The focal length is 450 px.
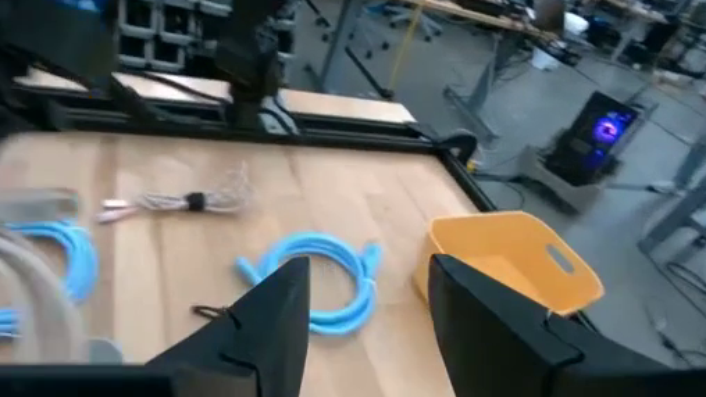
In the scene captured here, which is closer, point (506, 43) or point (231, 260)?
point (231, 260)

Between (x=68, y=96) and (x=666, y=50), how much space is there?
5.910 metres

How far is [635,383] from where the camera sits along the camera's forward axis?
46mm

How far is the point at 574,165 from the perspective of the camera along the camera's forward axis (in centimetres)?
272.0

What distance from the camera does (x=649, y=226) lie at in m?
3.016

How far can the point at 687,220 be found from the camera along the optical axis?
2.671 m

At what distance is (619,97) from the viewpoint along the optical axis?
2512 millimetres

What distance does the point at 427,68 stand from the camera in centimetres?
402.9

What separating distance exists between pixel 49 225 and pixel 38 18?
0.884 ft

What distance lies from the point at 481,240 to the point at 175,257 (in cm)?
39.1

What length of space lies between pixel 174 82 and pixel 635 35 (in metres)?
5.688

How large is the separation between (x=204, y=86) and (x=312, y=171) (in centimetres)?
25.4

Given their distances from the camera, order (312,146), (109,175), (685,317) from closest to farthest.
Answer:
(109,175), (312,146), (685,317)

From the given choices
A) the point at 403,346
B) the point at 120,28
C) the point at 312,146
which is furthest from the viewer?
the point at 120,28

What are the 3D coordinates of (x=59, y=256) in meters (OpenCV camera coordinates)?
(-0.286, 0.056, 0.416)

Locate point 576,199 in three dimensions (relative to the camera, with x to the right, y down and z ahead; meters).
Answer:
(1.314, 0.003, 2.737)

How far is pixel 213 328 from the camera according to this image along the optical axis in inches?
2.60

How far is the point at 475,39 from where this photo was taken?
538.0cm

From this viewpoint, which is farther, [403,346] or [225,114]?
[225,114]

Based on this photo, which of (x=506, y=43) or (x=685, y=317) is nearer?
(x=685, y=317)

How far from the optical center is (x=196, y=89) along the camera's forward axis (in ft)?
2.404

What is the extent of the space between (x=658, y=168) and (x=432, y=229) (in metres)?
4.165

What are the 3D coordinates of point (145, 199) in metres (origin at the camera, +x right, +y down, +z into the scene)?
(-0.242, 0.001, 0.506)
